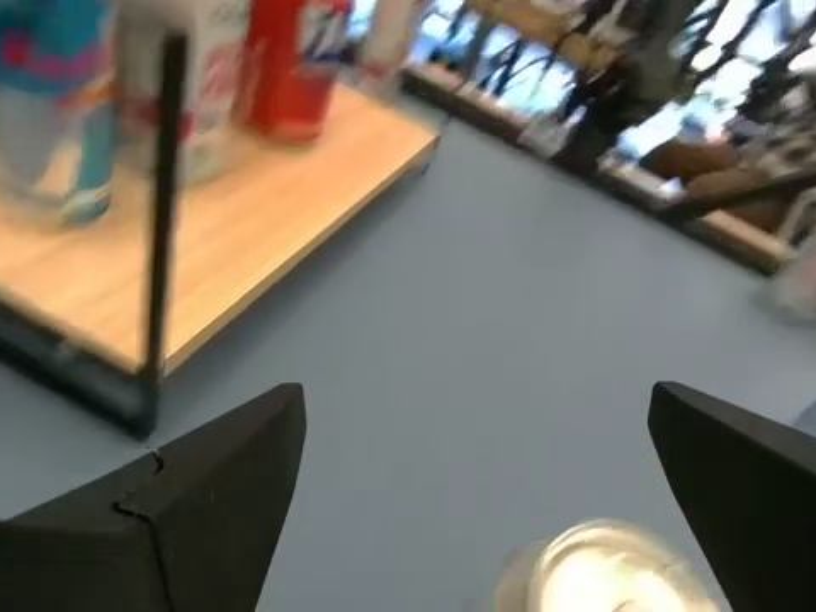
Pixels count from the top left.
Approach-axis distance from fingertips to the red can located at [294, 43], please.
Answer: 31.0 cm
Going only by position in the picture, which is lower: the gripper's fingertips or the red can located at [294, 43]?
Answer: The gripper's fingertips
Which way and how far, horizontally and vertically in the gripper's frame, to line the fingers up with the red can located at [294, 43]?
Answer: Left 10.0 cm, then up 9.9 cm
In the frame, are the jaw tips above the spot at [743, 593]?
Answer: Yes
